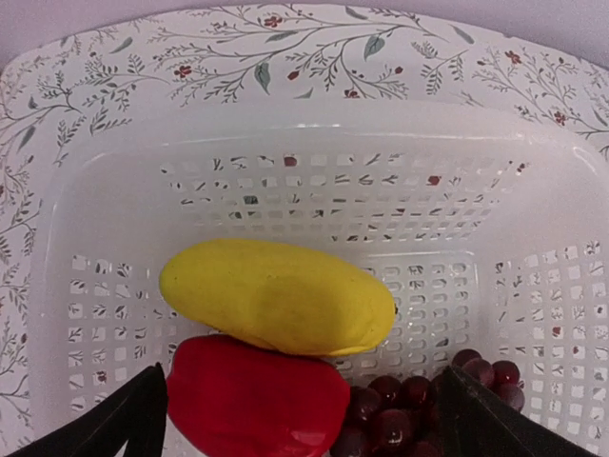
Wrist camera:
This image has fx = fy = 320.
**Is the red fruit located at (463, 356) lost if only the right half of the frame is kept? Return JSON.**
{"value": "no"}

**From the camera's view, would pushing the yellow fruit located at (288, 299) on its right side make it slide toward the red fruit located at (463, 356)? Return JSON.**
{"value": "no"}

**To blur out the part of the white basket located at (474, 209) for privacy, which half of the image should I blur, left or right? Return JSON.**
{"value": "right"}

